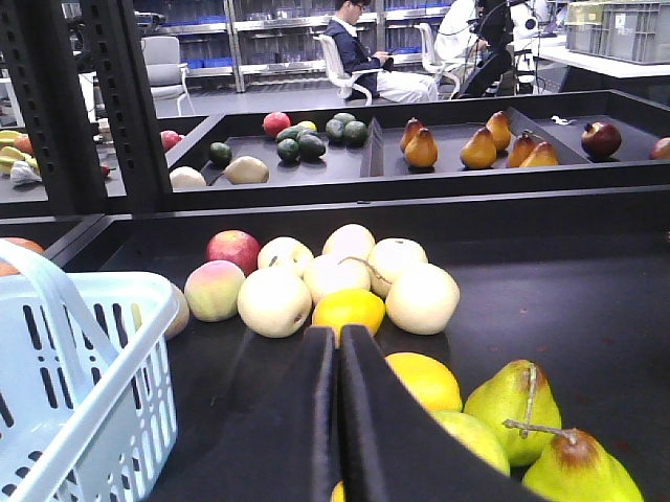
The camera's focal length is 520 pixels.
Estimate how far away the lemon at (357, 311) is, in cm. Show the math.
Real size ~ 8.5 cm
Opposite edges: (312, 325), (383, 304)
Size in the image = sqrt((383 - 312)**2 + (325 - 304)**2) = 74 px
Depth = focal length * real size / size in the image = 520 * 8.5 / 74 = 59.7 cm
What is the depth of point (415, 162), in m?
1.17
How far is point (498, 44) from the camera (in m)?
2.31
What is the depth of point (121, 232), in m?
0.82
